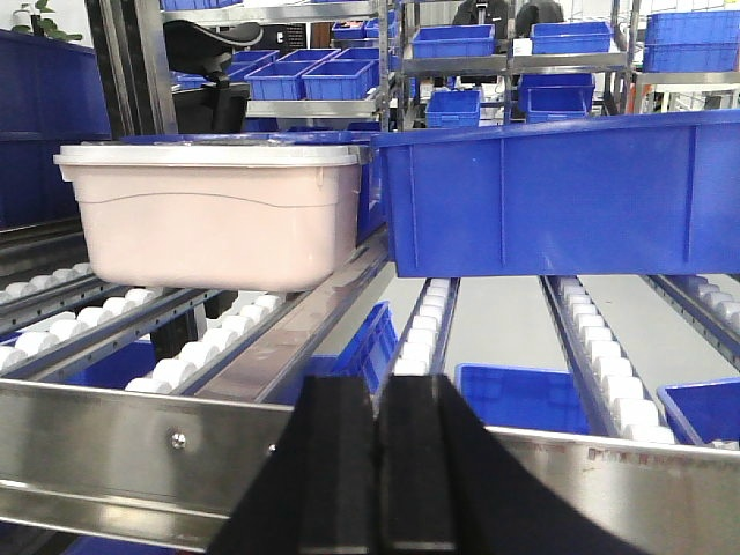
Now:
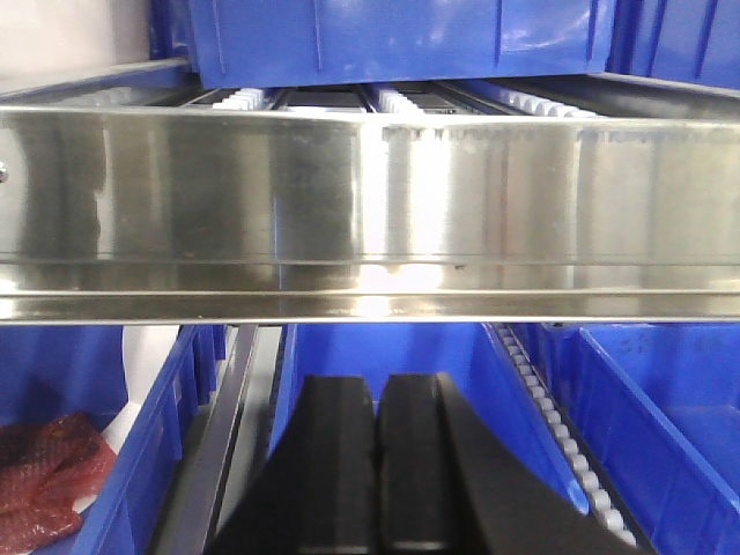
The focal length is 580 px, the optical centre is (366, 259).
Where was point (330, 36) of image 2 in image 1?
[515, 236]
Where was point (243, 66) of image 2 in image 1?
[434, 260]
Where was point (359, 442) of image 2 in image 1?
on the gripper
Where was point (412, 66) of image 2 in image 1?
[596, 259]
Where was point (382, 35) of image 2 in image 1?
[566, 234]
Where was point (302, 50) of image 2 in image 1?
[488, 247]
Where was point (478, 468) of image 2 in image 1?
on the gripper
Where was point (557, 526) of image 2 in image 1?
on the gripper
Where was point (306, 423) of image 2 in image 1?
on the gripper
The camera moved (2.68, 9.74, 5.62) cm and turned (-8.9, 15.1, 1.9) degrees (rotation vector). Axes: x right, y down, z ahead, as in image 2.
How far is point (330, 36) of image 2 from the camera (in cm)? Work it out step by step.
Match in image 1: (515, 236)
Lens distortion: small
Corrected for the turn = (515, 236) rotated by (8.9, -15.1, -1.9) degrees = (358, 144)
Shift in y = 144 - 36 = 108 px
Pixels from centre = 144 - 259 = -115 px
Depth = (focal length × move down - pixels from centre × move ahead) / shift = (580 × 9.74 - (-115) × 5.62) / 108 = (5649.2 - (-646.3)) / 108 = 6295.5 / 108 = 58.3 cm
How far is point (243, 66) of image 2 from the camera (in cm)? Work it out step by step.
Match in image 1: (434, 260)
Lens distortion: small
Corrected for the turn = (434, 260) rotated by (8.9, -15.1, -1.9) degrees = (278, 169)
Shift in y = 169 - 66 = 103 px
Pixels from centre = 169 - 259 = -90 px
Depth = (focal length × move down - pixels from centre × move ahead) / shift = (580 × 9.74 - (-90) × 5.62) / 103 = (5649.2 - (-505.8)) / 103 = 6155 / 103 = 59.8 cm
